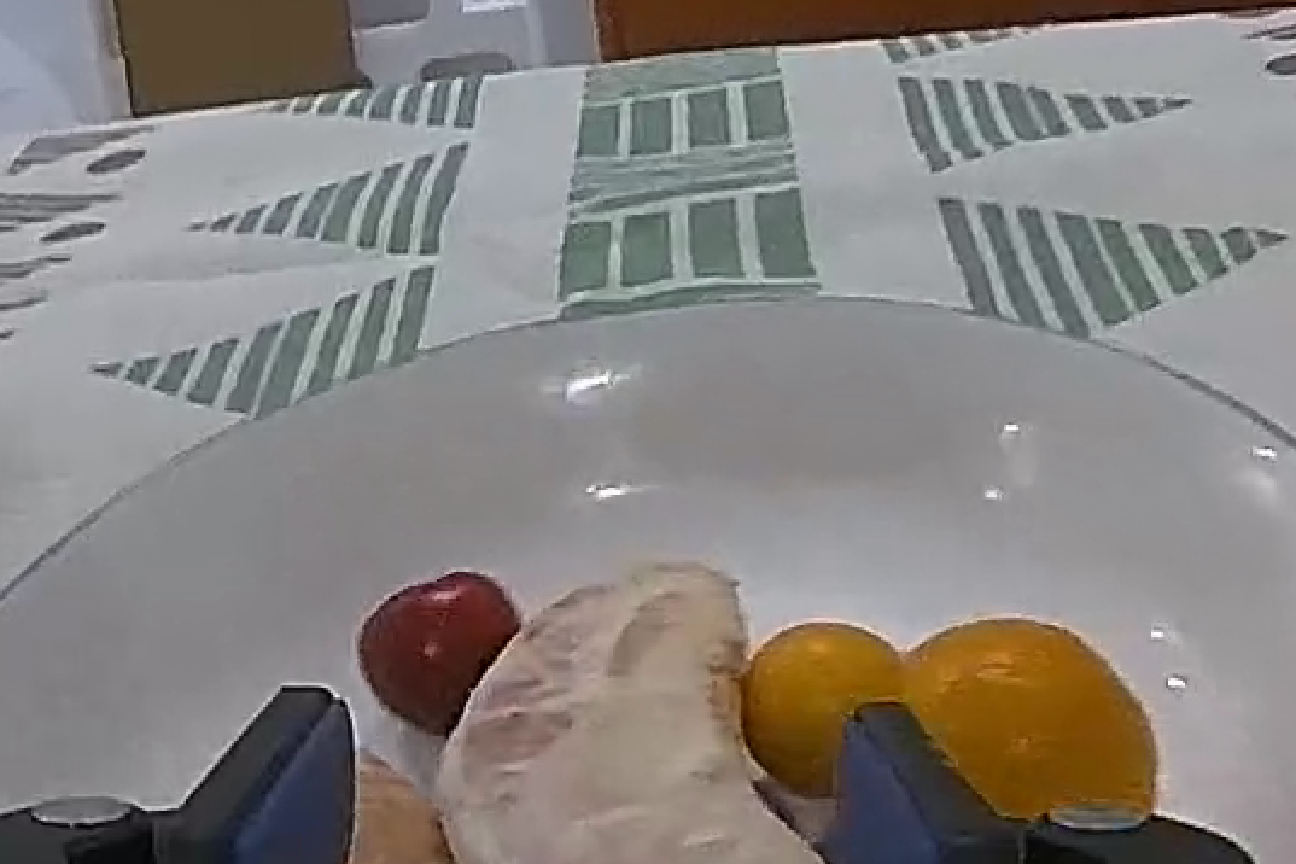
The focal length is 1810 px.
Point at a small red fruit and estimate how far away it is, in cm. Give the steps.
Position in the image: (445, 631)
Opposite edges: (385, 708), (478, 573)
Size in the image = sqrt((478 - 385)^2 + (708 - 573)^2) = 164 px
Physical size: about 2.4 cm
Distance from the camera = focal length * physical size / size in the image = 1810 * 2.4 / 164 = 26.5 cm
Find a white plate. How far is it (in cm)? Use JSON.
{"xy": [901, 466], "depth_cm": 28.0}
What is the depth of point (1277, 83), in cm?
44.0
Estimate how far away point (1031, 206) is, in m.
0.395
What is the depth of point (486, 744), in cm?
23.7
